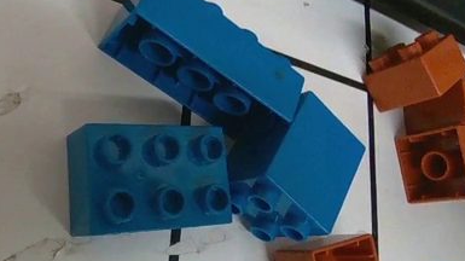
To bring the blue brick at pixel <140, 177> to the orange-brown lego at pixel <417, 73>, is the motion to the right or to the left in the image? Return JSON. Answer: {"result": "right"}
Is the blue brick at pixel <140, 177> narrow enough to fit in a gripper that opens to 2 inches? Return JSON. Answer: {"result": true}
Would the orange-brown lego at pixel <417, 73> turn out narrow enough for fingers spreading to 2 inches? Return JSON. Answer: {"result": true}
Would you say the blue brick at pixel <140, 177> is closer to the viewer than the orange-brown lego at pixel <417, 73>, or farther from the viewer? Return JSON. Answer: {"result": "closer"}
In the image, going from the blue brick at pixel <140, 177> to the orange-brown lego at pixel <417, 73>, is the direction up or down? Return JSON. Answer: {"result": "up"}
